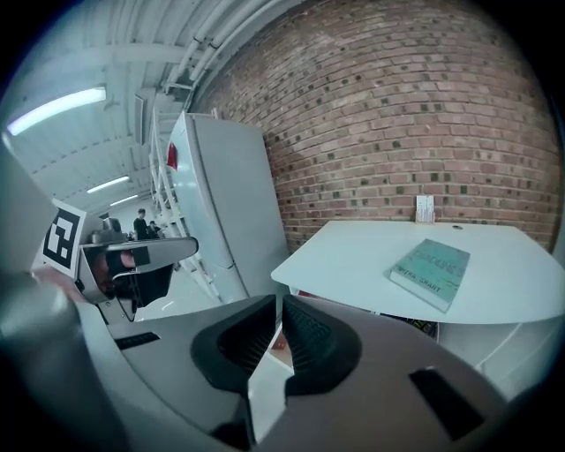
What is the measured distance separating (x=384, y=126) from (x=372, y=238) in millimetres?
554

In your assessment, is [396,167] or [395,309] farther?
[396,167]

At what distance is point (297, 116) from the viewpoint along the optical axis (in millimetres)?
688

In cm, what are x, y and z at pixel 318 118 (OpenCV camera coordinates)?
(21.6, -63.5, 62.6)

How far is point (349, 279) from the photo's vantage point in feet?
1.101

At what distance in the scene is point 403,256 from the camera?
34.1cm

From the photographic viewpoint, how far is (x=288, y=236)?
3.628ft

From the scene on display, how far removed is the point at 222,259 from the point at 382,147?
0.997m

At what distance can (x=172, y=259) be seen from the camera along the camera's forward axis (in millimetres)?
122

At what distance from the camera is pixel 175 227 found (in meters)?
1.472

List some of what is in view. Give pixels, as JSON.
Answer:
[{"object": "book", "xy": [430, 272]}]

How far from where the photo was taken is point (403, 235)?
0.450 meters

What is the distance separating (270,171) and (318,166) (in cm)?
38.2

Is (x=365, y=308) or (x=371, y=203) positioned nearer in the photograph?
(x=365, y=308)

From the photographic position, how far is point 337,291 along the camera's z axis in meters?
0.309

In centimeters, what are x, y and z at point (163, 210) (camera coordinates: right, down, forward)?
(-148.7, -23.1, 136.8)

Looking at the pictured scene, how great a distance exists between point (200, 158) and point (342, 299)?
76.0 cm

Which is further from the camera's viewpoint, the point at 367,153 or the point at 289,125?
the point at 289,125
